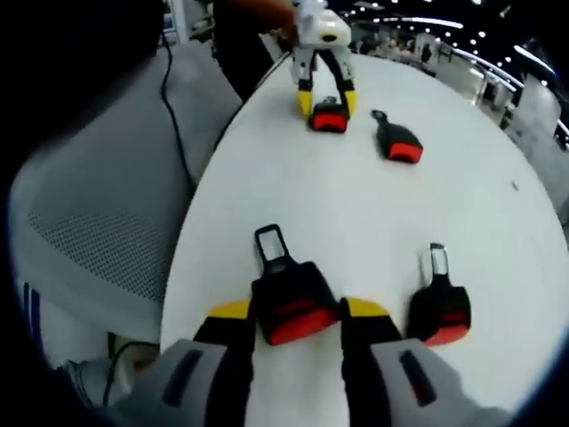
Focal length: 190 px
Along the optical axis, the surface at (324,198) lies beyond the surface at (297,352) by 7.3 centimetres.
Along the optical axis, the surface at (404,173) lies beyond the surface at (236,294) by 6.4 centimetres.
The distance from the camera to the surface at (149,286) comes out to 13.4 centimetres.
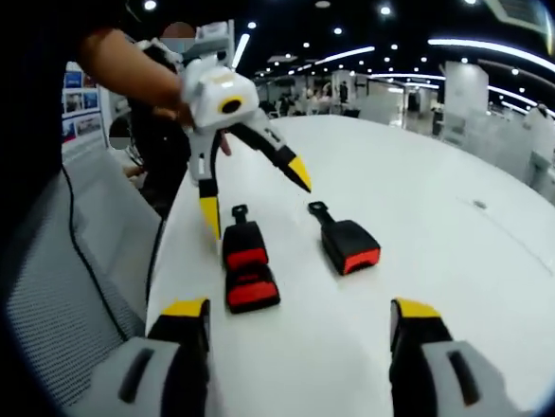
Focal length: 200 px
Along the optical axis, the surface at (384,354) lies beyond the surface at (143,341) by 7.2 centimetres.
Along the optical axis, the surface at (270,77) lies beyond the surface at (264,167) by 455.4 centimetres.
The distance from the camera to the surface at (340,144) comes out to 67.4 centimetres.
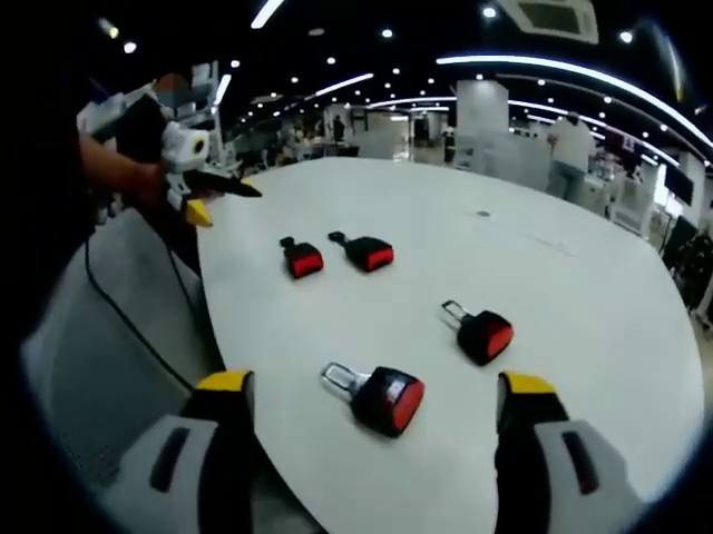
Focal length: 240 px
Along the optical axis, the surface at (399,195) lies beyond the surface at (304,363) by 47.2 centimetres.
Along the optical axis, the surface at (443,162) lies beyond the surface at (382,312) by 427.4 centimetres.
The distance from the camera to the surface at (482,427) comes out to 14.7 centimetres.
